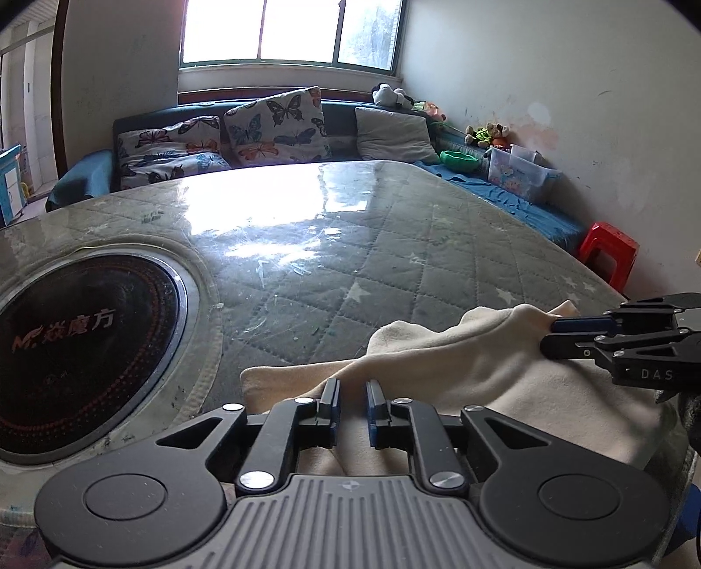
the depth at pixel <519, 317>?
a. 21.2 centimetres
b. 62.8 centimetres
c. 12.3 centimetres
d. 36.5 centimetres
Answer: a
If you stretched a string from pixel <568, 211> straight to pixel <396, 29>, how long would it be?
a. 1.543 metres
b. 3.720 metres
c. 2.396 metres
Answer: c
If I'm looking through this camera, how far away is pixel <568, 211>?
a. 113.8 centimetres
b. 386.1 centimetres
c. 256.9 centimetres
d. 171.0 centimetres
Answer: d
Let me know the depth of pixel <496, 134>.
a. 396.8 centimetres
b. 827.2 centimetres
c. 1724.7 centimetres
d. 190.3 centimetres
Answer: d
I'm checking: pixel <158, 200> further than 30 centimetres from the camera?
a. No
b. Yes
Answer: b
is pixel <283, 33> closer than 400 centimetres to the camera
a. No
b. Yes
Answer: b
